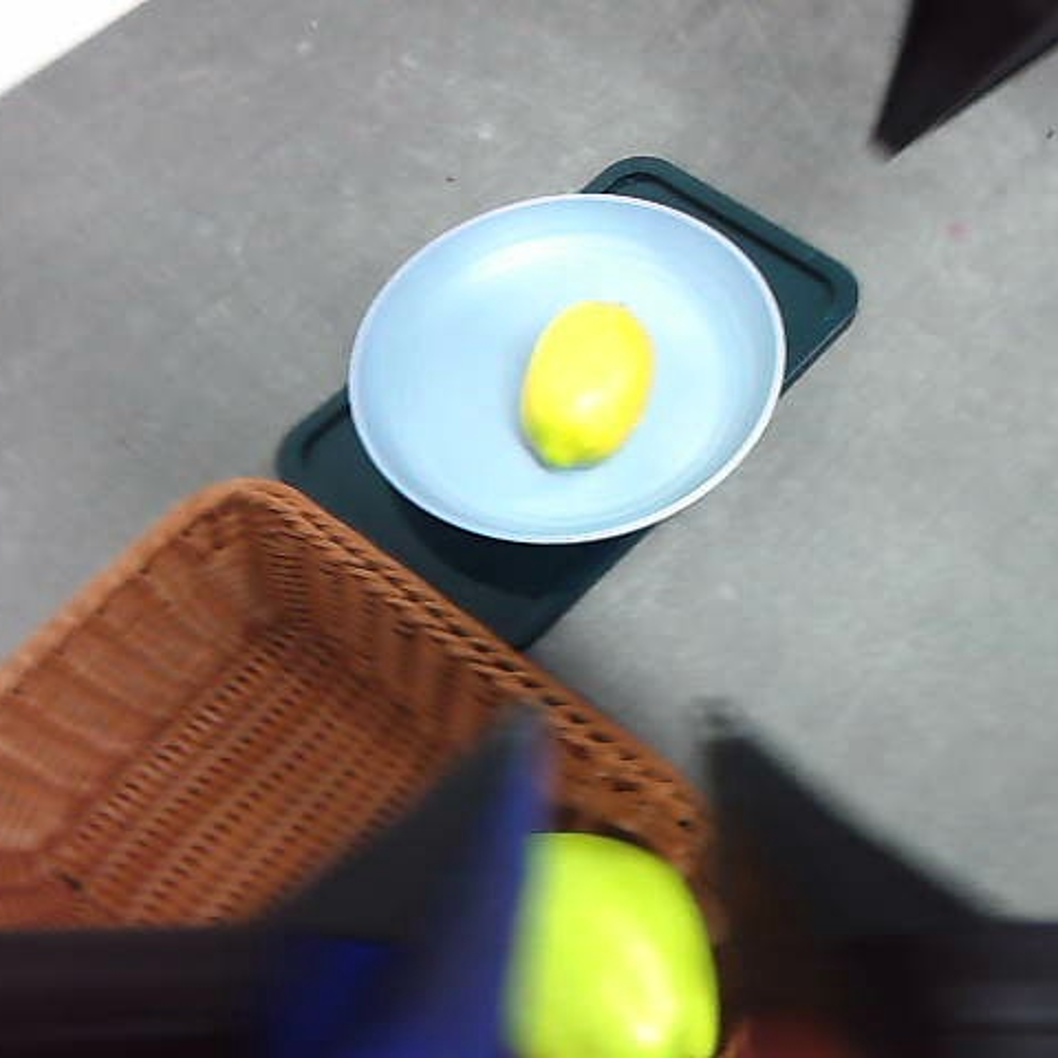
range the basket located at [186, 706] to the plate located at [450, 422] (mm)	171
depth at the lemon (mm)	426
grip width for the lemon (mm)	55
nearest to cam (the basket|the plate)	basket
